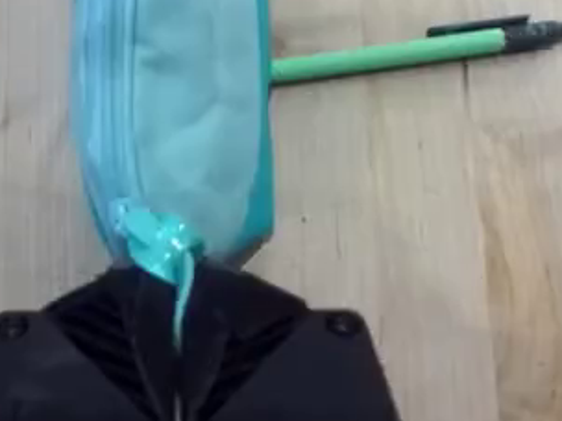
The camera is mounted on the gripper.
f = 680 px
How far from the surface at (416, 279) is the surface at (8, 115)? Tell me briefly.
Straight-line distance, the surface at (8, 115) to the surface at (416, 279): 19.8cm.
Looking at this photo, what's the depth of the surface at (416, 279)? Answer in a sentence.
The camera is separated from the surface at (416, 279) by 30.2cm.
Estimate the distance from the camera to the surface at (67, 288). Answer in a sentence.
From where the picture was taken, the surface at (67, 288) is about 28.8cm away.
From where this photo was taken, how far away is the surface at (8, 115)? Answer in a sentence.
Measured from the camera, the surface at (8, 115) is 30.2cm away.
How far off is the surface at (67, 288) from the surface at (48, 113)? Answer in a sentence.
The real-world distance between the surface at (48, 113) and the surface at (67, 288) is approximately 8.3cm.
